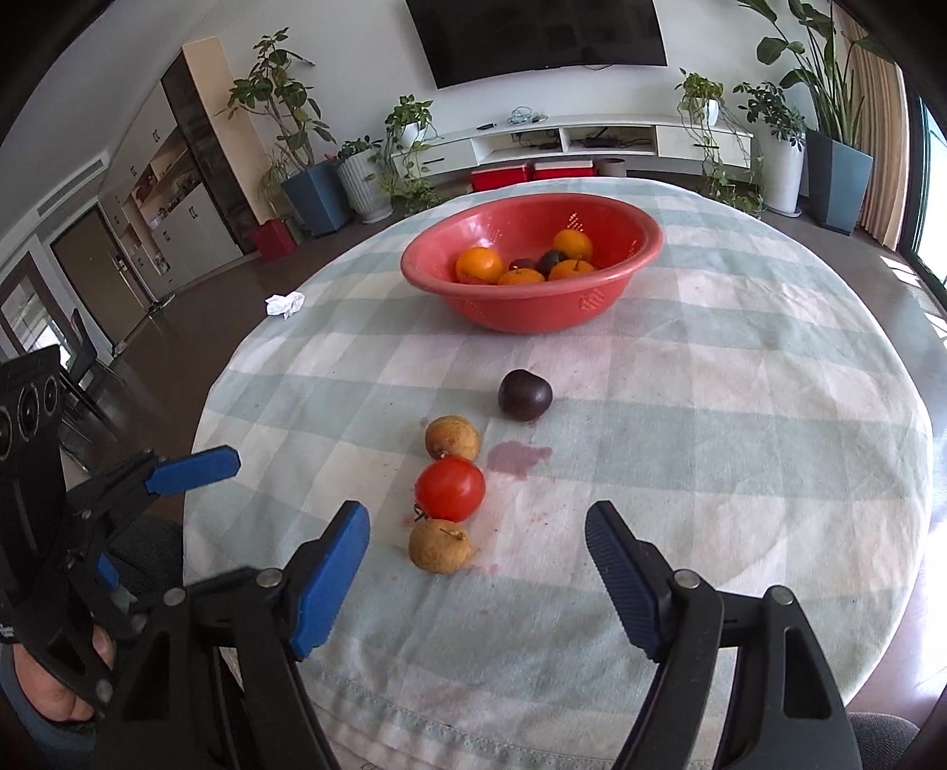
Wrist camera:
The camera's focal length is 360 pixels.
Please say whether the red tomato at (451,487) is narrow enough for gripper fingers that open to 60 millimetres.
Yep
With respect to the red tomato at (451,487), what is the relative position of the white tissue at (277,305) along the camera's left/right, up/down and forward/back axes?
221 millimetres to the left, 159 millimetres up, 207 millimetres forward
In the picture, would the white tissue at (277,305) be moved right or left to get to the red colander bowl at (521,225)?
Right
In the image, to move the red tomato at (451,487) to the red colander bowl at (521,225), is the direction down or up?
Up
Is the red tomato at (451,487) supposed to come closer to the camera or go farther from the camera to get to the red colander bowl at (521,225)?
Farther
